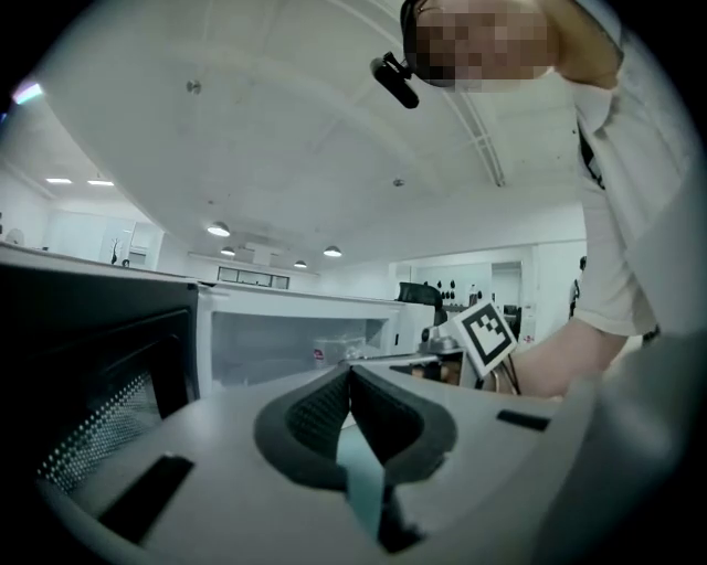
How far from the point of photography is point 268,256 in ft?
18.606

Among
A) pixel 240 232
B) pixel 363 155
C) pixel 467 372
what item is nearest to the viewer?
pixel 467 372

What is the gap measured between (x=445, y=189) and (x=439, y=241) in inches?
44.44

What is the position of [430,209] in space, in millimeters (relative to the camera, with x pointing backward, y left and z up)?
(-3410, -1759, 1658)

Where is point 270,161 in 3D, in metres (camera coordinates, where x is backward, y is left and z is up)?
(-2.540, 1.557, 2.268)

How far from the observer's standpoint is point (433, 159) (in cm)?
232.2

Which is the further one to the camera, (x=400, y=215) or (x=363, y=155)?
(x=400, y=215)

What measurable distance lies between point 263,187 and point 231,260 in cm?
375.9

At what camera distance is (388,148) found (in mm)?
2260

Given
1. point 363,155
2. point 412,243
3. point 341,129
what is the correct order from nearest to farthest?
1. point 341,129
2. point 363,155
3. point 412,243

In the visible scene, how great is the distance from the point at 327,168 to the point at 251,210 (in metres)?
2.486

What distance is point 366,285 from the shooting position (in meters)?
5.093

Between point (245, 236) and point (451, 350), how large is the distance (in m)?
6.444

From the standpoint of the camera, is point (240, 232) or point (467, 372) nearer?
point (467, 372)

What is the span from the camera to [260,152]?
2.291 meters

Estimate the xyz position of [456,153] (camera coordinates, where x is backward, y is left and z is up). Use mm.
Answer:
(-2089, -1725, 2130)

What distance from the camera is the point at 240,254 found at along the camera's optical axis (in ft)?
18.303

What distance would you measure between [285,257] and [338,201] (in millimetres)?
3262

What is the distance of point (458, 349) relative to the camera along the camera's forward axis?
0.426 feet

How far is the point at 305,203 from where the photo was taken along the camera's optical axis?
12.701ft

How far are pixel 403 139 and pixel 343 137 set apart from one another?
3.147 ft

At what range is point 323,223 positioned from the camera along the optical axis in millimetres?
4737

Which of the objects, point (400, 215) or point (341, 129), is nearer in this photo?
point (341, 129)
